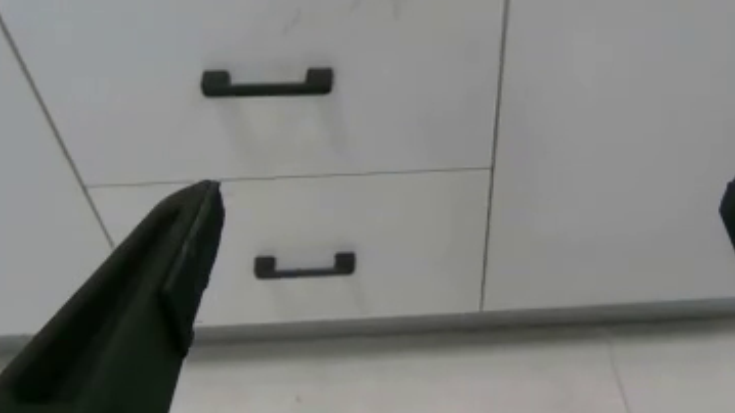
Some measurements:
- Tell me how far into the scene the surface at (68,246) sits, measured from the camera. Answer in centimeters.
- 67.7cm
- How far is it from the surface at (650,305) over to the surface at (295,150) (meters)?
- 0.484m
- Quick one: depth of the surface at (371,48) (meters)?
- 0.524m
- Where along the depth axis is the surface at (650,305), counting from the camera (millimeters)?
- 792mm
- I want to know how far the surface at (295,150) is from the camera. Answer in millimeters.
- 591mm
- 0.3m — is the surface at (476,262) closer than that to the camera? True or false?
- False
